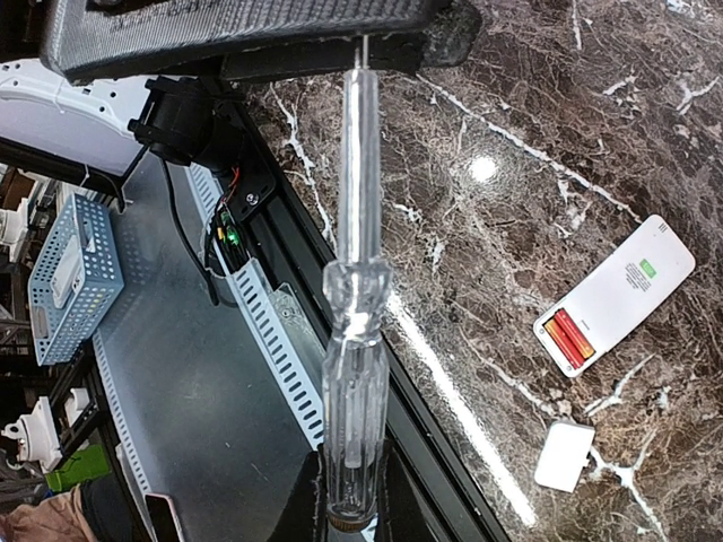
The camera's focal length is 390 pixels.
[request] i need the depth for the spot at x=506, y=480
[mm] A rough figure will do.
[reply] roughly 271 mm
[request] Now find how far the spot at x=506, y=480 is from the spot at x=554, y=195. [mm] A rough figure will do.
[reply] roughly 239 mm
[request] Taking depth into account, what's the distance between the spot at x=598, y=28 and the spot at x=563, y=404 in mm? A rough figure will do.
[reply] roughly 351 mm
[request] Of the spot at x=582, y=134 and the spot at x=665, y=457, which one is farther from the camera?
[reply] the spot at x=582, y=134
